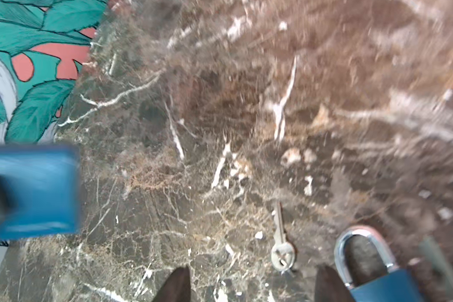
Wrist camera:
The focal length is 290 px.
Depth-wise, along the approach, the small silver key at 281,241 lies in front of the fingers by 80 millimeters.
The lateral shift required before the jaws line up with the small silver key at 281,241 is 24 millimeters to the right.
